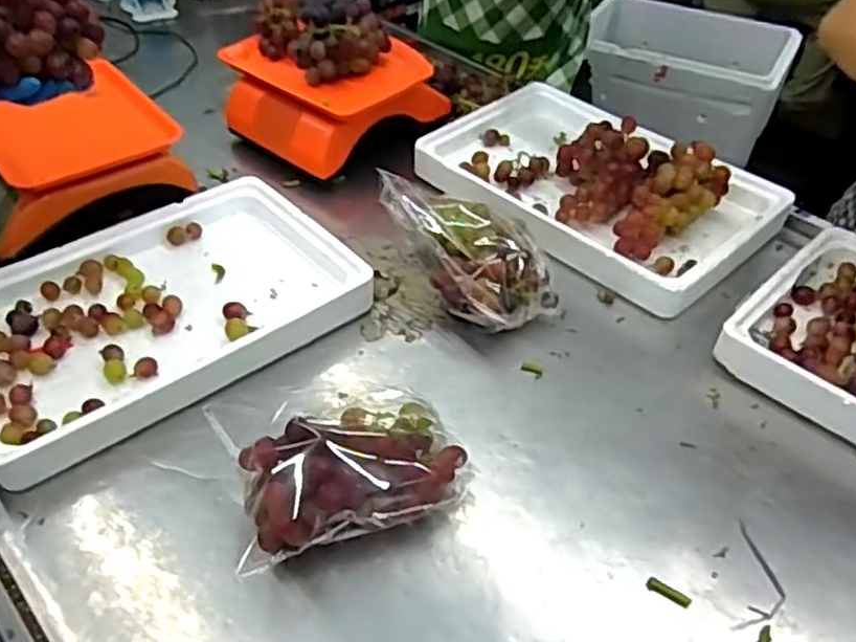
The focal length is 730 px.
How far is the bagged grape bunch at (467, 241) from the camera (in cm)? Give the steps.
Opposite edges: (398, 175), (494, 332)
Actual size ≈ 22.6 cm
Apparent size = sqrt((494 - 398)^2 + (332 - 175)^2) = 184 px
Depth = focal length * actual size / apparent size = 730 * 22.6 / 184 = 89.7 cm
